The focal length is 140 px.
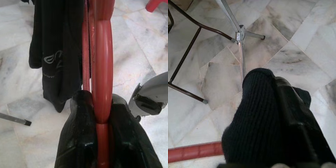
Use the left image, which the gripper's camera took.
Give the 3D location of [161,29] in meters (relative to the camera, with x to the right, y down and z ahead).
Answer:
(0.572, -0.400, 1.033)

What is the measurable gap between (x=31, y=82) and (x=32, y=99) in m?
0.097

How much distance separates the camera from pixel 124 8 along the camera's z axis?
1040 mm

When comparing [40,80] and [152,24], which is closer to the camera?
[40,80]

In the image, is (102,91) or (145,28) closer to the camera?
(102,91)

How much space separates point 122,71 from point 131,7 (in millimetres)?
534

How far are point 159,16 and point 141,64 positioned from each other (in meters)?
0.461

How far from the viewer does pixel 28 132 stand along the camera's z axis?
72.0 cm

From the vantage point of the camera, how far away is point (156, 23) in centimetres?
104.3

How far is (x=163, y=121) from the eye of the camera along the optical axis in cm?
82.7

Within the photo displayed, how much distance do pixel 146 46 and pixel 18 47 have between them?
83.5 cm

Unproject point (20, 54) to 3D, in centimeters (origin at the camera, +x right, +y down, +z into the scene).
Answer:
(-38.2, -17.8, 84.6)

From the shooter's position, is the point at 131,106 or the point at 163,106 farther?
the point at 131,106

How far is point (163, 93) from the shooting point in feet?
1.065

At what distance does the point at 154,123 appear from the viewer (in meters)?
0.817

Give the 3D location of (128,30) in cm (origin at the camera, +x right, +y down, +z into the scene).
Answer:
(31.0, -37.6, 98.8)

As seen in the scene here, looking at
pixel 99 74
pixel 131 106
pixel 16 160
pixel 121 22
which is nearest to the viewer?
pixel 99 74

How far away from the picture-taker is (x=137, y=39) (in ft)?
3.201

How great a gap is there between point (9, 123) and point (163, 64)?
1.000 m

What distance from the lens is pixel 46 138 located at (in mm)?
722

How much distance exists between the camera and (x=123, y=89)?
2.789 feet

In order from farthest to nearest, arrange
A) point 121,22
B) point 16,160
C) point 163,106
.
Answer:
point 121,22, point 16,160, point 163,106

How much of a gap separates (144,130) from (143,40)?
1045mm
